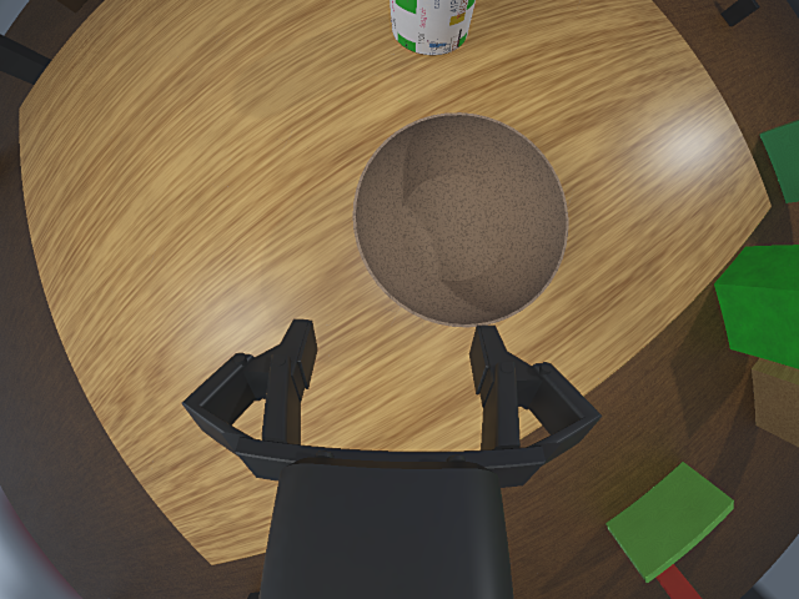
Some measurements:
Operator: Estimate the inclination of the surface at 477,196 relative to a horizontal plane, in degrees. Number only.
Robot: 0
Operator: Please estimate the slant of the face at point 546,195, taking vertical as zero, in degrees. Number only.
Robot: 13
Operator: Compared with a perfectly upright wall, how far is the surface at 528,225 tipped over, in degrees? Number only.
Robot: 32
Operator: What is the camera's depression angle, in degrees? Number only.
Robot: 85
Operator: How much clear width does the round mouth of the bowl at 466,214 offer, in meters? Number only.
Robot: 0.144
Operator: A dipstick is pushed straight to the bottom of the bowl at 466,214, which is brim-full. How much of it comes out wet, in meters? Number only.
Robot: 0.062
